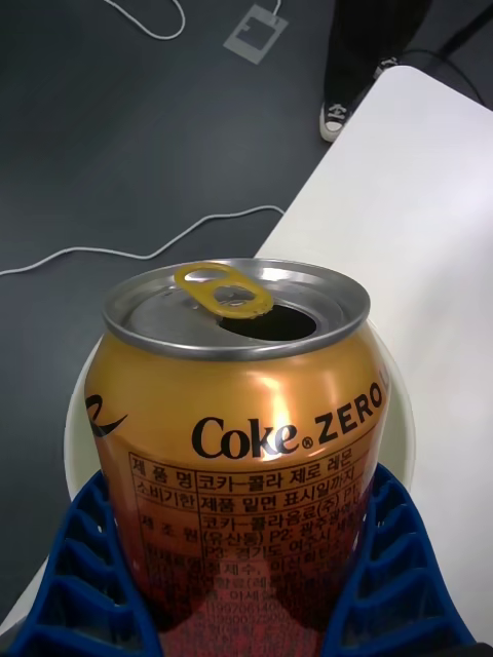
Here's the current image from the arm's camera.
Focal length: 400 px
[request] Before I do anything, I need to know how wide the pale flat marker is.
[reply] 0.16m
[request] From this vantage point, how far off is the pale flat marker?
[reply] 1.52m
